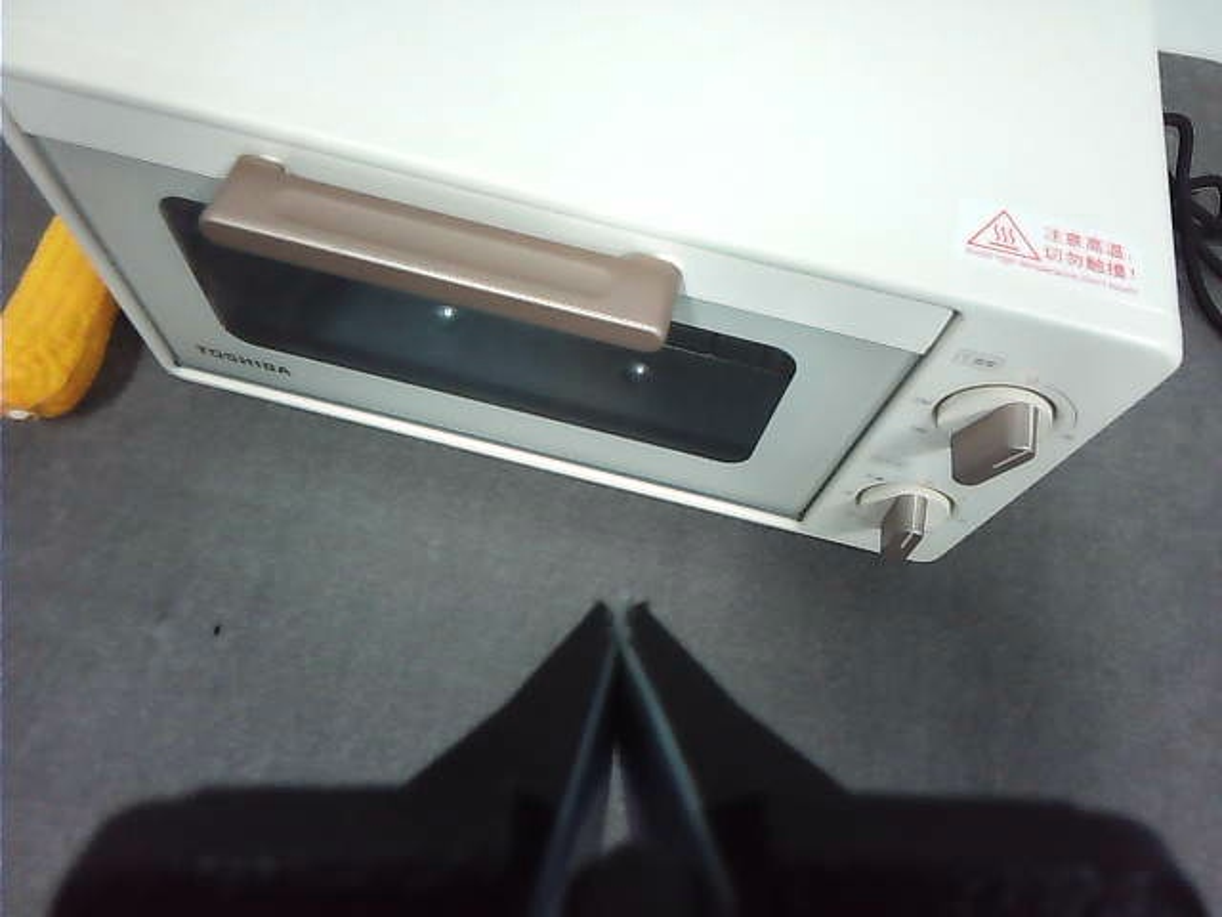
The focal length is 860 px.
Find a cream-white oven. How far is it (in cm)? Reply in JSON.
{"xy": [791, 266], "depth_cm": 24.2}
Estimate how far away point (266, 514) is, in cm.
39.4
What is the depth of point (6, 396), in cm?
37.0
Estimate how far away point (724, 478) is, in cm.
37.1
